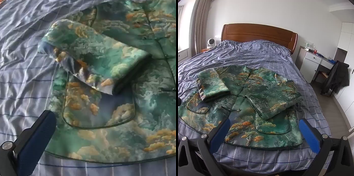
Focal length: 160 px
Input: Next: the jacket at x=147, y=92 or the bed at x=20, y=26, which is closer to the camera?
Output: jacket
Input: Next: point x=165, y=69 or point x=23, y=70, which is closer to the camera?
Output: point x=165, y=69
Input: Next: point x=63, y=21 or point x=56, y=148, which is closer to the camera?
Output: point x=56, y=148
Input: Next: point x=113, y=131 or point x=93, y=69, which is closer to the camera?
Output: point x=113, y=131
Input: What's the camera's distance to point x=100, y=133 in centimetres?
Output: 27.2
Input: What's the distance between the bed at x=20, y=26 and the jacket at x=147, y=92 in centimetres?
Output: 56.3
